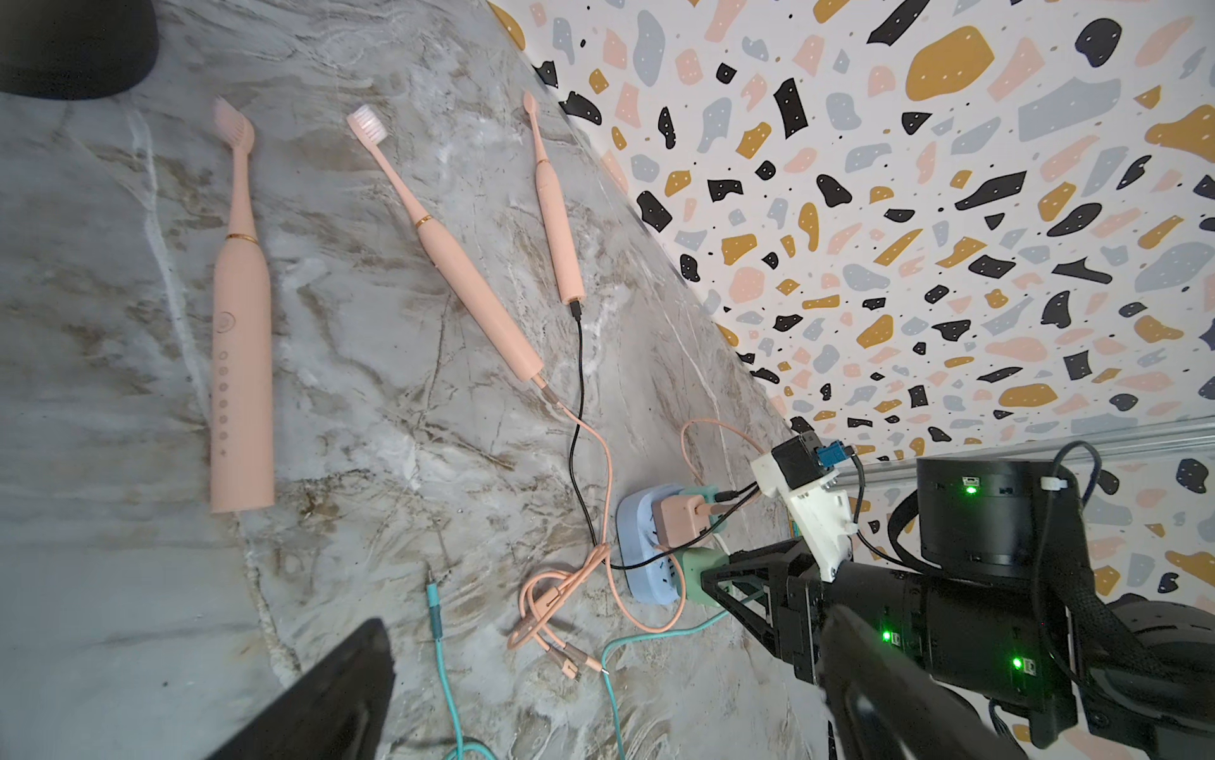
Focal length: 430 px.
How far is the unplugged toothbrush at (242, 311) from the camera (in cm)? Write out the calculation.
Actual size ≈ 20.5 cm
Edge pixels: (242, 114), (242, 510)
Size in pixels = 510 - 114 = 396 px
Depth = focal length * actual size / size in pixels = 430 * 20.5 / 396 = 22.3 cm
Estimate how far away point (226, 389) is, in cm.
20.8
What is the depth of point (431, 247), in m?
0.318
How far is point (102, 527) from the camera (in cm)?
18.4
